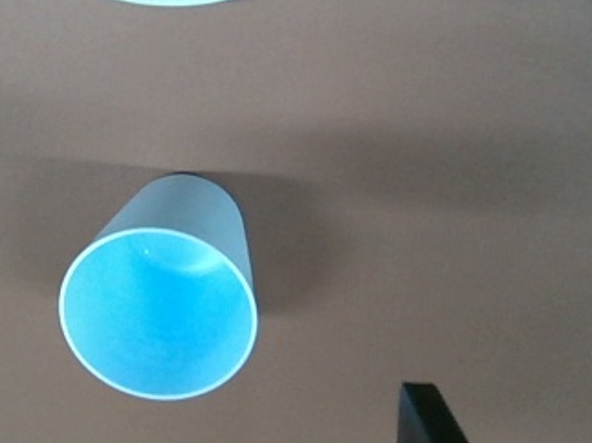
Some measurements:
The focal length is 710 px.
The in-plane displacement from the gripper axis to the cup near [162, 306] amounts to 1 in to the left and 1 in down.
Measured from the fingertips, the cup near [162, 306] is 7 in away.
